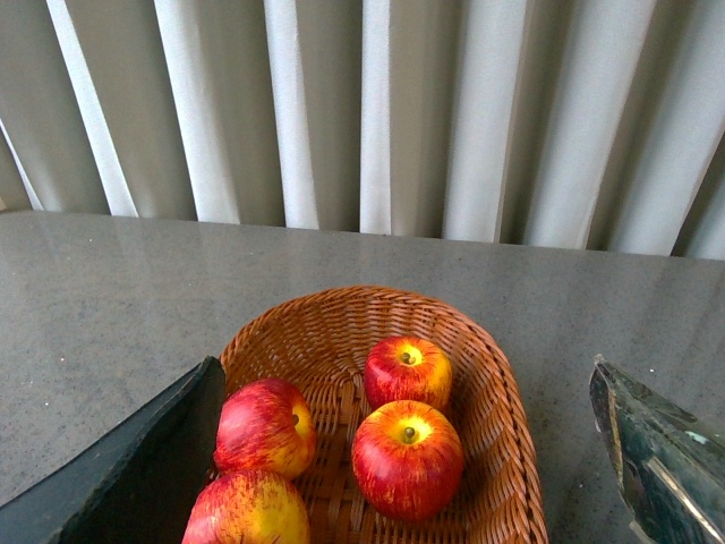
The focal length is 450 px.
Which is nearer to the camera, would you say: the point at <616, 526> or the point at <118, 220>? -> The point at <616, 526> is closer.
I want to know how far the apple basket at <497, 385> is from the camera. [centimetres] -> Maybe 33.7 cm.
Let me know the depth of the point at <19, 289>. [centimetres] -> Roughly 56.9 cm from the viewpoint.
